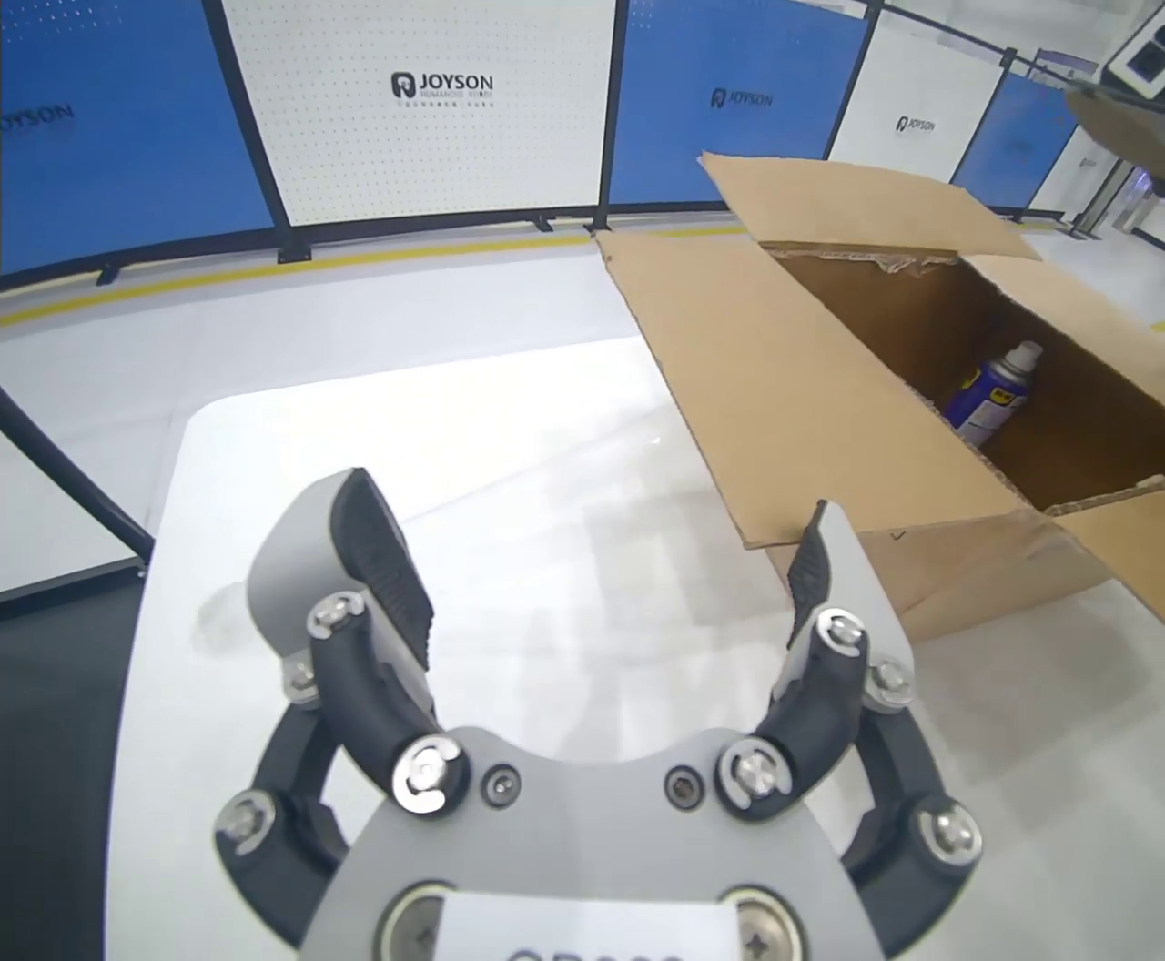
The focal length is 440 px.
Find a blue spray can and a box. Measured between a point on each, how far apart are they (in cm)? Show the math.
Blue spray can: at (992, 389), depth ~ 33.0 cm
Box: at (818, 400), depth ~ 18.9 cm
Offset in the image plane ~ 22.3 cm
Depth offset = 33.0 - 18.9 = 14.1 cm
Total distance = sqrt(offset in the image plane**2 + depth offset**2) = sqrt(22.3**2 + 14.1**2) = 26.4 cm
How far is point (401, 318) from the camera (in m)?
1.650
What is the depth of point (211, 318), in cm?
152.6
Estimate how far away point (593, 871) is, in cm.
5.1
